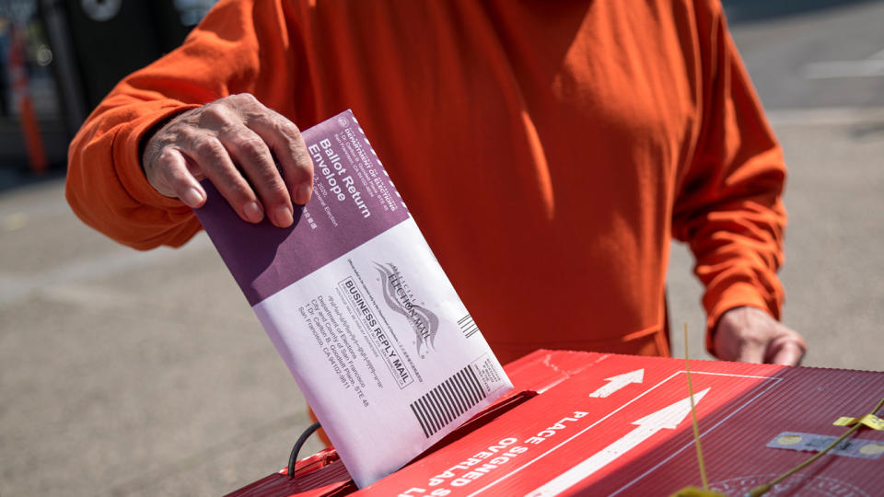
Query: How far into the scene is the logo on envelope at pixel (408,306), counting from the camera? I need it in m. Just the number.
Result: 0.942
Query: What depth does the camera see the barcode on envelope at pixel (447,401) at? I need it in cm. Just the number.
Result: 94.5
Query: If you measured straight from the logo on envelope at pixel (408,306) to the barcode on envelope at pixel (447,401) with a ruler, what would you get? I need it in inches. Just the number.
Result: 2.9
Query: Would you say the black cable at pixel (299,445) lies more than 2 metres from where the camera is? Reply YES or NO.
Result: NO
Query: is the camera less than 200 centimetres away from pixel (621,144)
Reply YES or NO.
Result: YES
